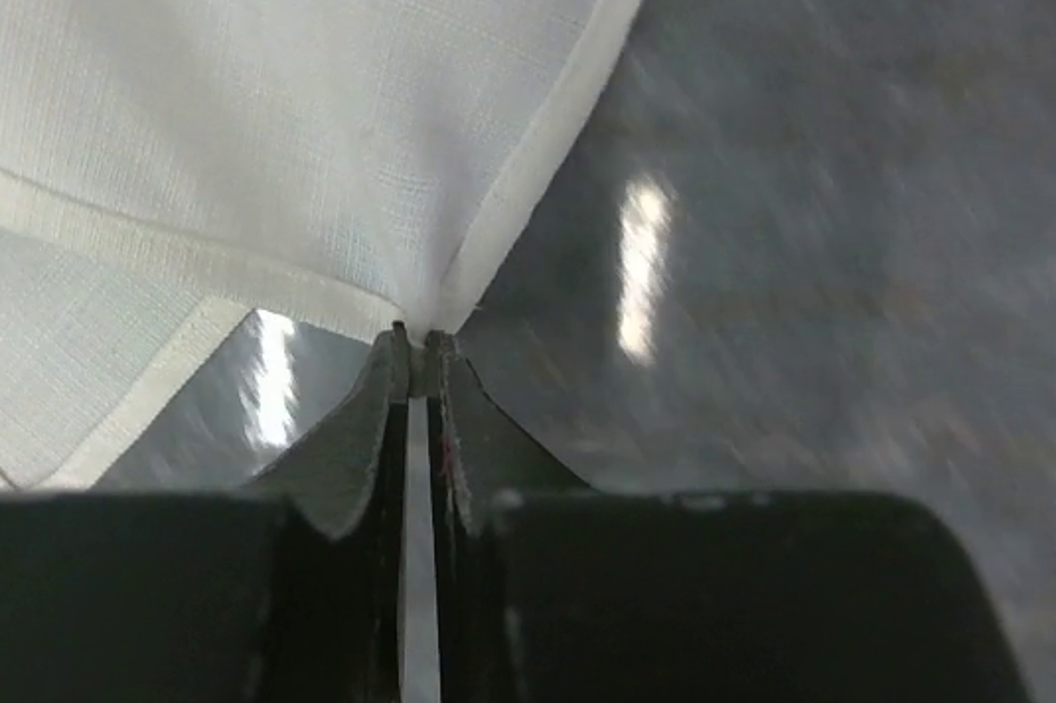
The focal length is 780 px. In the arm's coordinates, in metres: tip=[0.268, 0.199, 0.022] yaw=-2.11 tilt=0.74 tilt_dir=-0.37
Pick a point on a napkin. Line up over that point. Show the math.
Napkin: at (257, 26)
Going straight down, the gripper lands at: (428, 339)
Error right in the image ≈ -0.033 m
Error up in the image ≈ 0.063 m
Image right, in the arm's axes = (cos(yaw), sin(yaw)) = (cos(-2.11), sin(-2.11)) = (-0.513, -0.858)
Image up, in the arm's axes = (-sin(yaw), cos(yaw)) = (0.858, -0.513)
Move = error right × image right + error up × image up = -0.033 × (-0.513, -0.858) + 0.063 × (0.858, -0.513) = (0.071, -0.004) m
New position = tip + move = (0.268, 0.199) + (0.071, -0.004) = (0.339, 0.195) m
Length of the move = √(0.071² + (-0.004)²) = 0.071 m
Lined up before the move (within 0.02 m)? 0.071 ≥ 0.02, so no
